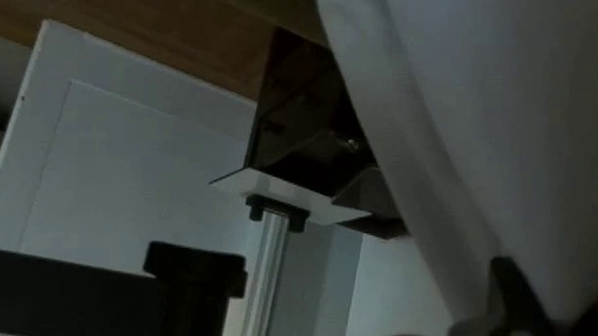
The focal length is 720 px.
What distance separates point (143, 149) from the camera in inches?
95.13

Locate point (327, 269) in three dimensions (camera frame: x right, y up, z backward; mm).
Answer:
(118, -410, -2873)

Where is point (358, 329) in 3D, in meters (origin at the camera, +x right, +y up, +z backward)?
(0.158, -0.429, -1.879)

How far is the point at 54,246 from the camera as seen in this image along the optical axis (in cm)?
222.4

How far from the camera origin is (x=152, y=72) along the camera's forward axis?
2524 millimetres

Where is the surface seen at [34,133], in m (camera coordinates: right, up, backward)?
(-0.790, 0.098, -2.332)

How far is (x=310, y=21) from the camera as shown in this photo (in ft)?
2.454

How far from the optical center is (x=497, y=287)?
0.148 m

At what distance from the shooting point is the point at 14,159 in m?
2.284

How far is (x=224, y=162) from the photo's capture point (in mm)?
2500

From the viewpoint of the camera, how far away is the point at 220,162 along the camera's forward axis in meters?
2.493

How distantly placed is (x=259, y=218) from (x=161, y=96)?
103.0cm

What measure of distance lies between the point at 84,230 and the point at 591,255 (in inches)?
88.53

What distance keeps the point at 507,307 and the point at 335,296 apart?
108.20 inches

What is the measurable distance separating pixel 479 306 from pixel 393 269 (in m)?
1.676

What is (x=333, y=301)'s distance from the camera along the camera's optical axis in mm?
2828
